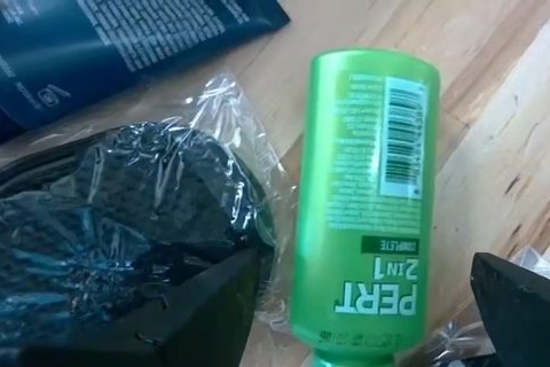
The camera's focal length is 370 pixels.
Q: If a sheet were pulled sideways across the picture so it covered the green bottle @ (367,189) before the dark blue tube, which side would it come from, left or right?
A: right
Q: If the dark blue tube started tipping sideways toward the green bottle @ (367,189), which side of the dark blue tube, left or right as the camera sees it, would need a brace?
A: right
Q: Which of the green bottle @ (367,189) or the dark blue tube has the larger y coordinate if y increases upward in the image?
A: the dark blue tube
